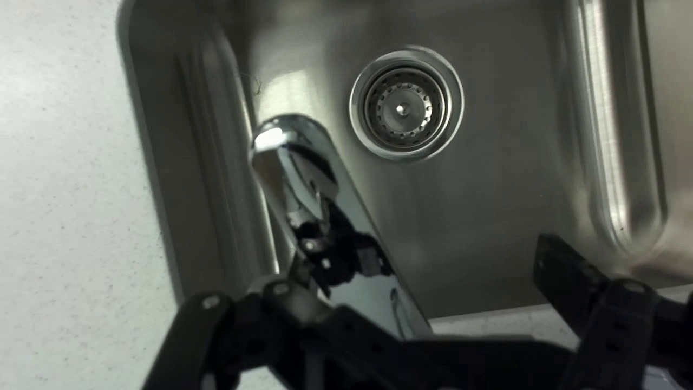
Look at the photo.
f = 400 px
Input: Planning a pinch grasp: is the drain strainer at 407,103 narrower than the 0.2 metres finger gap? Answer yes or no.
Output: yes
